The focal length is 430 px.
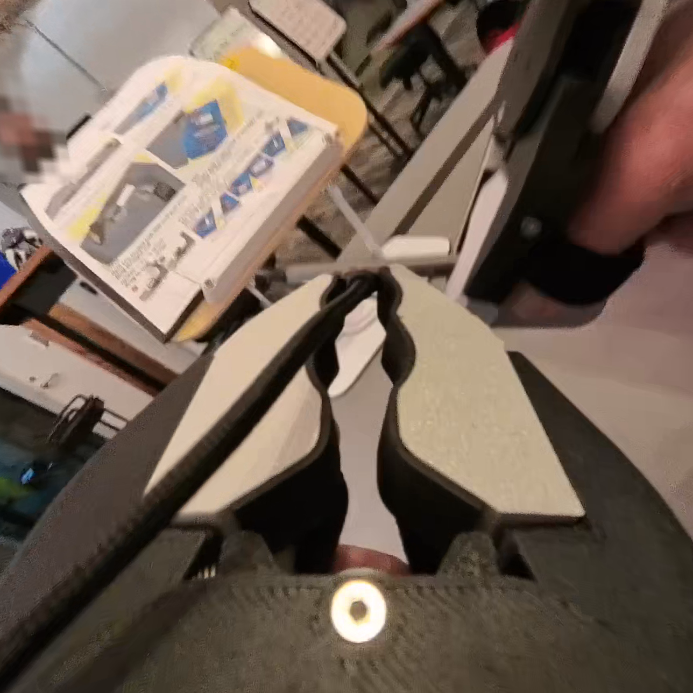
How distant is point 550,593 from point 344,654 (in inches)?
1.04

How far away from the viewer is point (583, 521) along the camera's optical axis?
0.063m

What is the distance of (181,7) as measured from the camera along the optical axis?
400.8 centimetres

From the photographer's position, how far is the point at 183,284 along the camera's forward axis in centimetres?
43.9

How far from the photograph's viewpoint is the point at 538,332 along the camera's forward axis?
31.3cm

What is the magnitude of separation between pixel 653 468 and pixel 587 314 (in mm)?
111

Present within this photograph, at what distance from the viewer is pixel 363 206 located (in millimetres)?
3304

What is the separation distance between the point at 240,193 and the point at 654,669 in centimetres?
47.5

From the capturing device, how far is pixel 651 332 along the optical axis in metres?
0.247

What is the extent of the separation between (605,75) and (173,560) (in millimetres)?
134

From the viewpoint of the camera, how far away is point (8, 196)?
3.710 meters

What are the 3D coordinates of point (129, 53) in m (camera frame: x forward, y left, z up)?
(3.928, 2.022, 2.791)

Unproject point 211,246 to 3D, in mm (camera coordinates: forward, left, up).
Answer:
(443, 136, 107)

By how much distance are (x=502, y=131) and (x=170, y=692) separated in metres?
0.150

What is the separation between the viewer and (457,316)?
0.339 feet

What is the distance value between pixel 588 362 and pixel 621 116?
19.5 cm

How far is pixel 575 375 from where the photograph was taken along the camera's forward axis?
27.1 centimetres

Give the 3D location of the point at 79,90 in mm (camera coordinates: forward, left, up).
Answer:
(3839, 2410, 2363)
